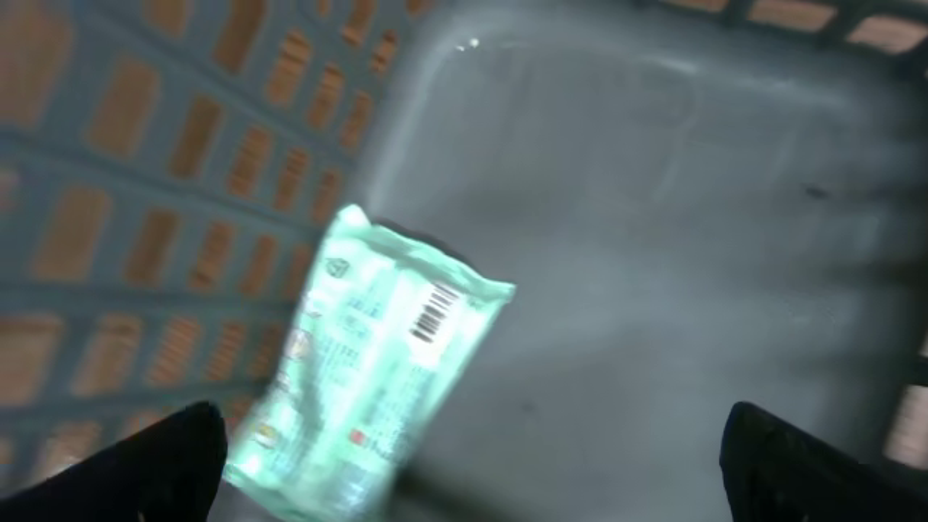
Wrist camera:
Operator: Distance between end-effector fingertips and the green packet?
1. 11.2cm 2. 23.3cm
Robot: 1
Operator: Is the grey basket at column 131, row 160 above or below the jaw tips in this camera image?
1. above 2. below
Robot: 1
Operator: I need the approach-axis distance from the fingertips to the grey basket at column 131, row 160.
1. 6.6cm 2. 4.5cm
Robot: 1
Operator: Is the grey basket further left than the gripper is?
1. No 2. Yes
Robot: 2
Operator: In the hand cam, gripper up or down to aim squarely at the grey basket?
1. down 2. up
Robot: 2
